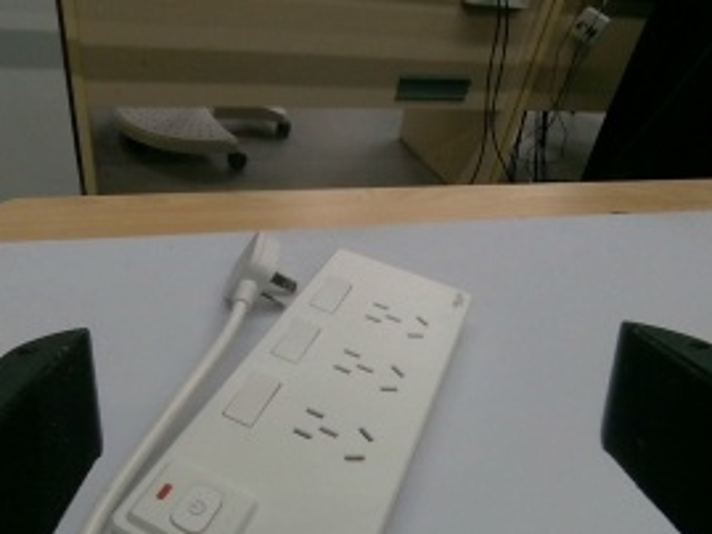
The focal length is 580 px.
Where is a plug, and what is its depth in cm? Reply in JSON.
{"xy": [258, 281], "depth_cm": 31.8}
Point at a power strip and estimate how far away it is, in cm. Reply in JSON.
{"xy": [250, 519], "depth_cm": 20.4}
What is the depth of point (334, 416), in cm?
24.7
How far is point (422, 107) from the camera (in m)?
1.54
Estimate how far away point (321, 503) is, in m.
0.21
